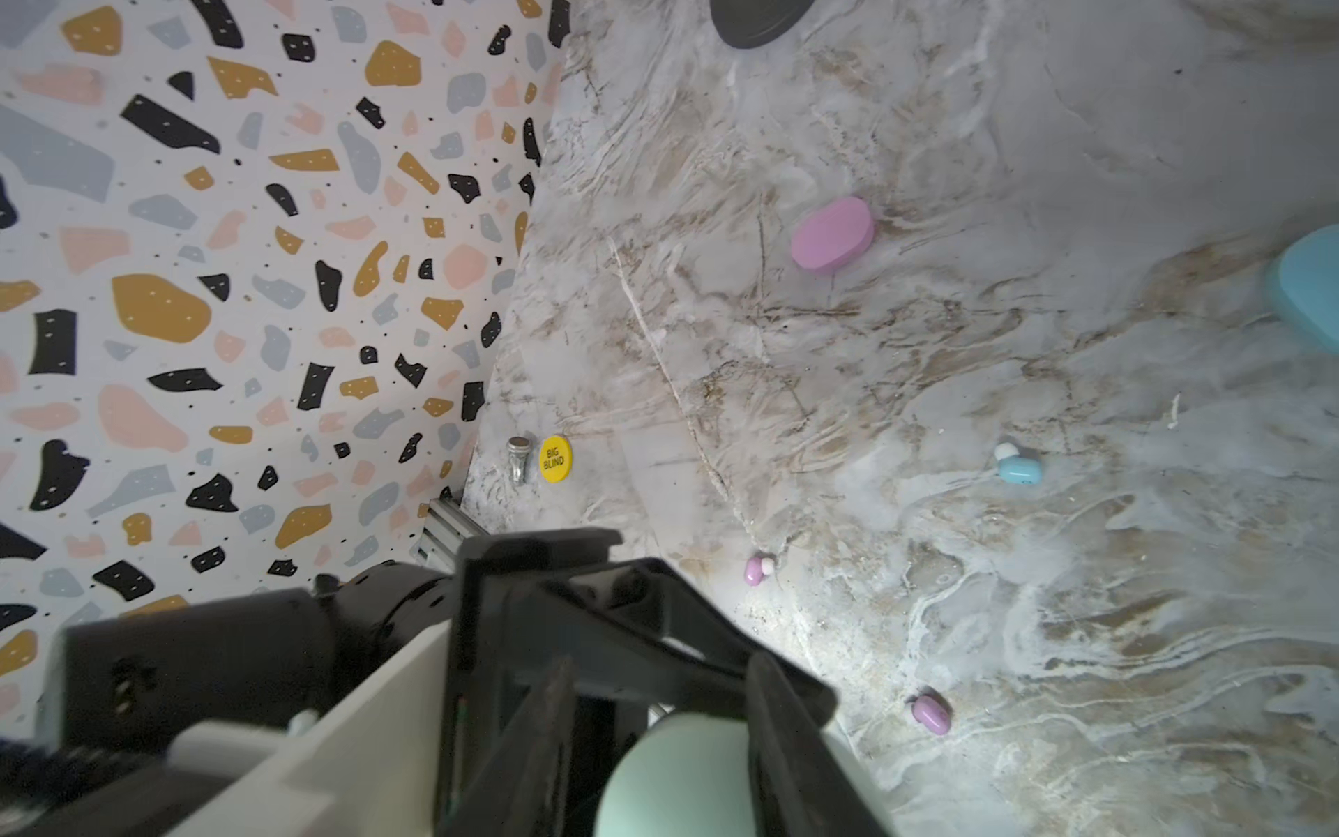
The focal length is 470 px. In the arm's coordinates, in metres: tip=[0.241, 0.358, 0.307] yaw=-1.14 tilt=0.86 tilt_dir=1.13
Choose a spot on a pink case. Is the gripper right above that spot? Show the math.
Pink case: pixel (834, 234)
Going straight down, the gripper lands at: (704, 660)
Offset right in the picture ≈ -0.032 m, ignoring height (the point only appears right of the landing spot because of the viewpoint)
Offset up in the picture ≈ 0.215 m
Picture right, in the arm's axes = (cos(yaw), sin(yaw)) = (cos(-1.14), sin(-1.14)) = (0.418, -0.909)
Picture up, in the arm's axes = (-sin(yaw), cos(yaw)) = (0.909, 0.418)
Move = offset right × picture right + offset up × picture up = -0.032 × (0.418, -0.909) + 0.215 × (0.909, 0.418) = (0.182, 0.119) m
Goal = tip + move = (0.241, 0.358) + (0.182, 0.119) = (0.423, 0.477) m
Distance to move = √(0.182² + 0.119²) = 0.217 m
Lined up (within 0.02 m)? 0.217 ≥ 0.02, so no
